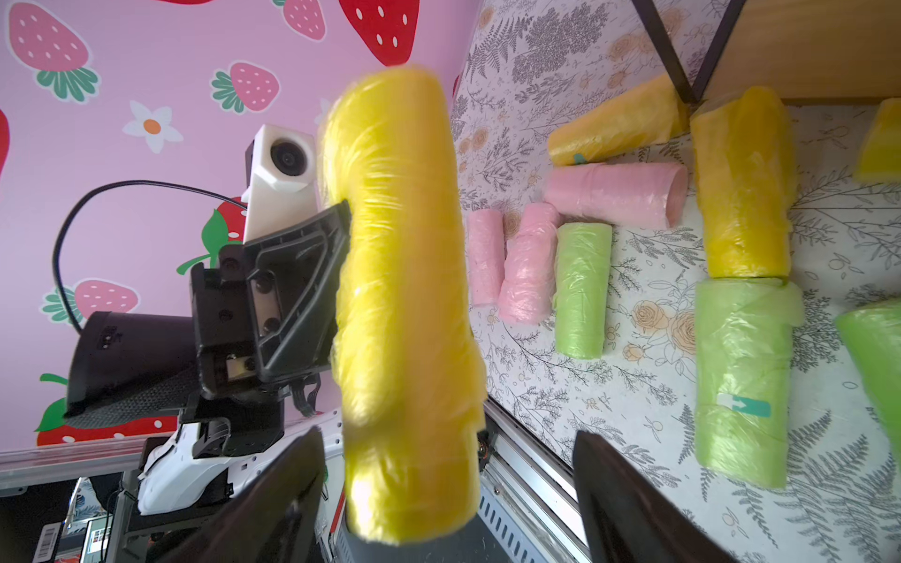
1. how much to nudge the hand left or right for the big pink roll at (636, 194)
[A] left: 18 centimetres
[B] right: 18 centimetres
[B] right: 18 centimetres
2. Do I correct left or right to get aligned with the yellow roll at (408, 366)?
[A] left
[B] right
[A] left
3. How much left-right adjustment before the fingers are lined up with the green roll at (749, 313)?
[A] right: 23 centimetres
[B] left: 23 centimetres
[A] right: 23 centimetres
